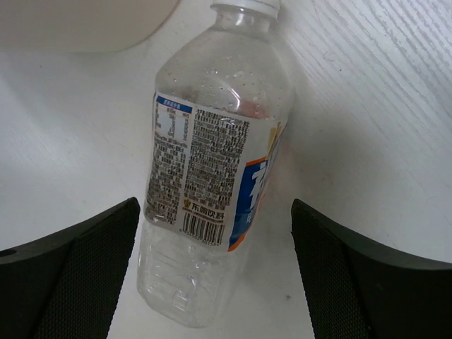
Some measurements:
Approach-axis distance from fingertips to the blue label at pixel x=171, y=104, please. Give it in millimetres. Tell me briefly.
Around 22 millimetres to go.
What's the along-axis gap between the gripper tips and the labelled bottle? Give it in millimetres. Tell me briefly.
Around 17 millimetres forward.
Say whether the arm needs to shift left or right to align with the blue label at pixel x=171, y=104. Tell me briefly.
Left, I think.
